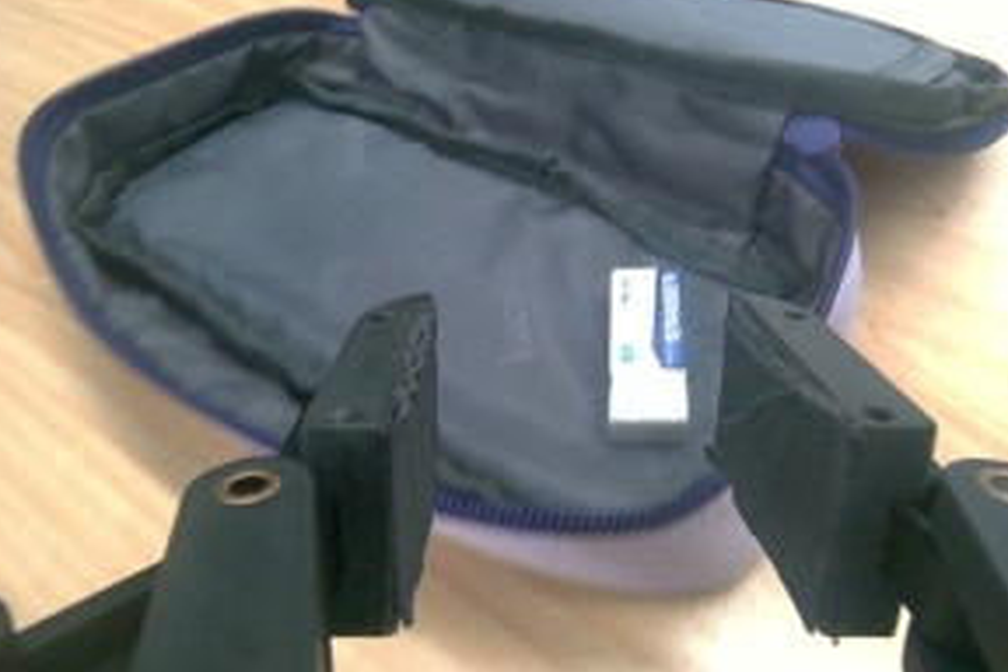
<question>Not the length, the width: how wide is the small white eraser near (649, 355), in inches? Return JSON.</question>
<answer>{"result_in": 0.6}</answer>
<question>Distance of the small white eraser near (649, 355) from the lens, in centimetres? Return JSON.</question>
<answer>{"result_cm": 17.2}</answer>
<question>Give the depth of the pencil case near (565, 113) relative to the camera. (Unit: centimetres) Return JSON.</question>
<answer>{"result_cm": 22.9}</answer>
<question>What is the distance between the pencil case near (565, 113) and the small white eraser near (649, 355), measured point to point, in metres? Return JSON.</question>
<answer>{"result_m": 0.091}</answer>
